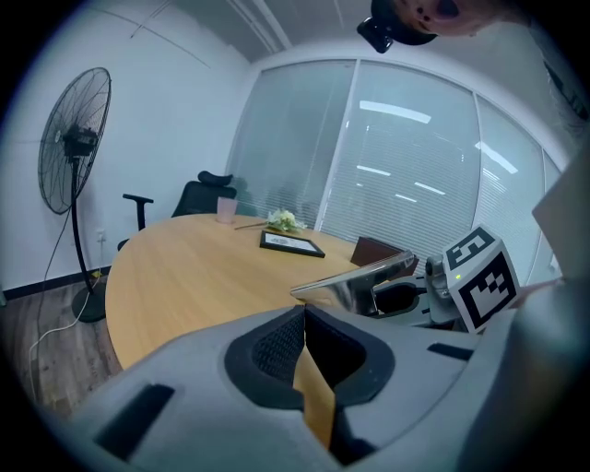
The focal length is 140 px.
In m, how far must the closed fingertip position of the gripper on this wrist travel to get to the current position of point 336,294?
0.082

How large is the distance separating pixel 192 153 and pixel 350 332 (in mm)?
1653

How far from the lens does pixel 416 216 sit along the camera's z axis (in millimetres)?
740

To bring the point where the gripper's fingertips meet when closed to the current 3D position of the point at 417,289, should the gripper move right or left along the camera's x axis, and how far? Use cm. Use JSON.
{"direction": "right", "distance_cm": 14.6}

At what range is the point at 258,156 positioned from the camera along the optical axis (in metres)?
1.144

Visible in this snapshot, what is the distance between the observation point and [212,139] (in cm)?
110.5

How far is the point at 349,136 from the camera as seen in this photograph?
2.759 ft

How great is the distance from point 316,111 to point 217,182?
3.458 feet

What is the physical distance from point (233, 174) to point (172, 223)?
1.119 meters

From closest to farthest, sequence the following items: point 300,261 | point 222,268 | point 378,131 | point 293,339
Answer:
point 293,339 → point 222,268 → point 300,261 → point 378,131

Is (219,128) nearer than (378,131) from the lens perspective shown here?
No

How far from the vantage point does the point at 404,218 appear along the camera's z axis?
2.535ft

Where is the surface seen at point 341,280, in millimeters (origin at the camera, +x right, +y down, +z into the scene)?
(56, 59, 174)

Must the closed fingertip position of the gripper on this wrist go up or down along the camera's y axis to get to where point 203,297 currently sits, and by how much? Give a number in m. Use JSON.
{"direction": "down", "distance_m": 0.025}

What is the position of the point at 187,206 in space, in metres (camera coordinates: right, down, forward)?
(-0.962, -0.253, 1.008)

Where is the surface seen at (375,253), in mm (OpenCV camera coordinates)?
(242, 53, 407)

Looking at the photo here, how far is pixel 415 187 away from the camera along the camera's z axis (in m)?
0.723

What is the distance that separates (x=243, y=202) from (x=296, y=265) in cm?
113.9

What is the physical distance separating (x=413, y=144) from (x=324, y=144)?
0.633 meters

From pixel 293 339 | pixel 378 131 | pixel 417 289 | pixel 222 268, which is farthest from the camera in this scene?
pixel 378 131

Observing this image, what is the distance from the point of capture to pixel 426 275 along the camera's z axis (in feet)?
0.464

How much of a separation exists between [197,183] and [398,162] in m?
1.623

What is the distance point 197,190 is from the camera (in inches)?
41.89

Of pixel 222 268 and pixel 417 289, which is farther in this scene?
pixel 222 268

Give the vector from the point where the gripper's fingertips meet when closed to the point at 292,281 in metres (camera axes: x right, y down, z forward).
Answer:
(-0.020, 0.032, 0.144)

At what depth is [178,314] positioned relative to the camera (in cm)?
11.1

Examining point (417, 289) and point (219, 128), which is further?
point (219, 128)
